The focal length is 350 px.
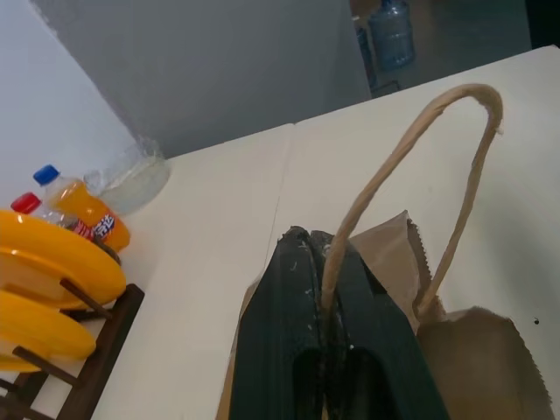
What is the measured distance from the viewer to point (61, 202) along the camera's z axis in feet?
1.440

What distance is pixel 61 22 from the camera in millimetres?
748

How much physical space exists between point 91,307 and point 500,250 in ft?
1.335

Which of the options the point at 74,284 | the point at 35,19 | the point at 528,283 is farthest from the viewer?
the point at 35,19

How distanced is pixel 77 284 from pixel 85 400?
113mm

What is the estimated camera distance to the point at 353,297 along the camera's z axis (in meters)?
0.065

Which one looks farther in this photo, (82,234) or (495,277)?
(82,234)

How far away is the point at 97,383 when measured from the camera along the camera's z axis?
34.0 centimetres

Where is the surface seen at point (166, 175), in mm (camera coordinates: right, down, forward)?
(-212, -69, 644)

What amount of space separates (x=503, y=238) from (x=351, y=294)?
28.3 centimetres

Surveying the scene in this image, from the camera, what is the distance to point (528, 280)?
258 millimetres

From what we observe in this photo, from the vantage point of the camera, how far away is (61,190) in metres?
0.443

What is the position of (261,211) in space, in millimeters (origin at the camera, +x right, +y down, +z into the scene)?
(-26, -2, 462)

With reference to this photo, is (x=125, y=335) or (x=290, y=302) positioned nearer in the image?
(x=290, y=302)

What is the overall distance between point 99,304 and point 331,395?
0.387 metres

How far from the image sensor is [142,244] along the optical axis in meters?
0.519

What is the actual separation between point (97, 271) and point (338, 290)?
0.373 metres

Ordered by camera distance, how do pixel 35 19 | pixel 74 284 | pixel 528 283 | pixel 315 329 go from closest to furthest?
pixel 315 329 < pixel 528 283 < pixel 74 284 < pixel 35 19

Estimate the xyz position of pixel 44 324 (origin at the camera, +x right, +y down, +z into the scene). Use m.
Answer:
(-0.208, 0.099, 0.302)

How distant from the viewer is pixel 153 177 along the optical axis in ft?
2.053

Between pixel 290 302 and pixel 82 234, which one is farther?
pixel 82 234

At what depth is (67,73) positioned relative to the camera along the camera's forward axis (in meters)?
0.760

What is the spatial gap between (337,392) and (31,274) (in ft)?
1.256
